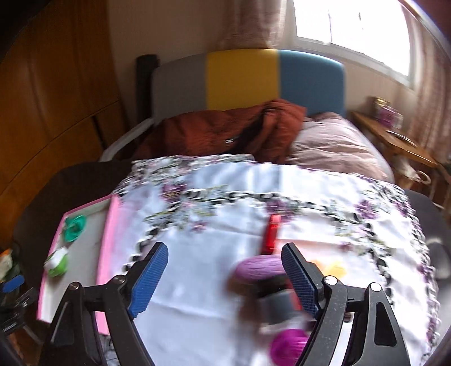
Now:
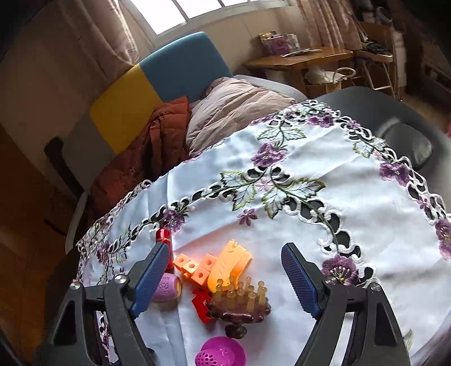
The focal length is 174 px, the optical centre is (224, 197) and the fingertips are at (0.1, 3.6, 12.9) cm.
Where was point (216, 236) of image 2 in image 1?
[318, 247]
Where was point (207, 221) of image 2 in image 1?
[313, 230]
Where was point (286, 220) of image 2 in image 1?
[366, 262]
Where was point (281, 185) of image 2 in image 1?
[369, 237]
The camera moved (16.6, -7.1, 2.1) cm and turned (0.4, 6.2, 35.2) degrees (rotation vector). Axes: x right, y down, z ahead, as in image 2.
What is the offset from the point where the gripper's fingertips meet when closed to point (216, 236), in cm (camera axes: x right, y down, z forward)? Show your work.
Same point in image 1: (318, 247)
Lens distortion: too large to triangulate
Depth by eye ~ 24.6 cm
Right of the camera ~ -1.1 cm
Down from the camera ~ 5.7 cm
Offset = (right, down, depth) - fingertips = (-1.1, 5.7, 24.6) - (0.1, 3.6, 12.9) = (-1.2, 2.1, 11.7) cm
Between the fingers? no
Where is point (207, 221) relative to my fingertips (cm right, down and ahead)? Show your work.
Same point in image 1: (313, 230)
Lens distortion: too large to triangulate
Depth by eye ~ 27.0 cm
Right of the camera = (x - centre x) * depth / focal length = (207 - 224) * 27.0 / 174 = -2.6 cm
Down from the camera = (y - centre y) * depth / focal length = (221 - 197) * 27.0 / 174 = 3.7 cm
Offset = (right, down, depth) - fingertips = (-2.6, 3.7, 27.0) - (0.1, 3.6, 12.9) = (-2.7, 0.1, 14.1) cm
Between the fingers? no
